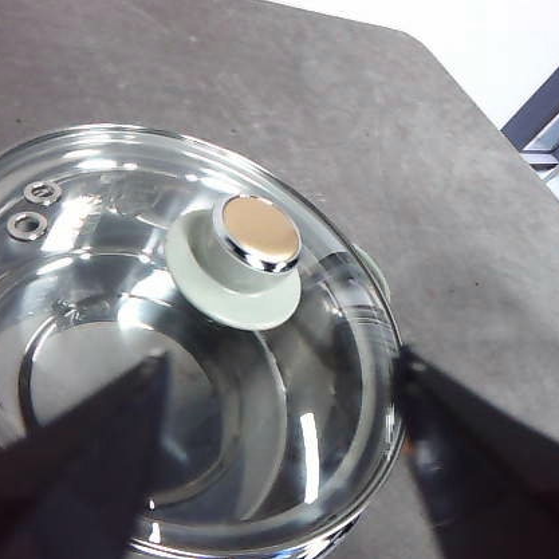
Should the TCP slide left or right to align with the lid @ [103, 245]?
left

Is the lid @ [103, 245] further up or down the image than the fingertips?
up

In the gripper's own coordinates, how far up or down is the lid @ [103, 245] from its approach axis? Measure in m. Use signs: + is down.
0.054

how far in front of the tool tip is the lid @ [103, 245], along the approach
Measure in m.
0.221

